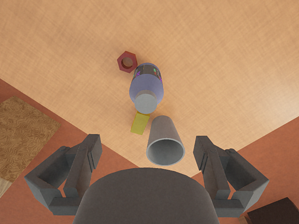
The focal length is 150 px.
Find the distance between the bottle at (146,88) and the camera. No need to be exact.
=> 8 in
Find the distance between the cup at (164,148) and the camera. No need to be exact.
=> 13 in
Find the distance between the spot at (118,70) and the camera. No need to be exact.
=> 12 in
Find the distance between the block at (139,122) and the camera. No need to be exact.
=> 13 in
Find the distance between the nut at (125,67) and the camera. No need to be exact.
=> 11 in
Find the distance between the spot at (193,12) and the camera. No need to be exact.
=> 10 in
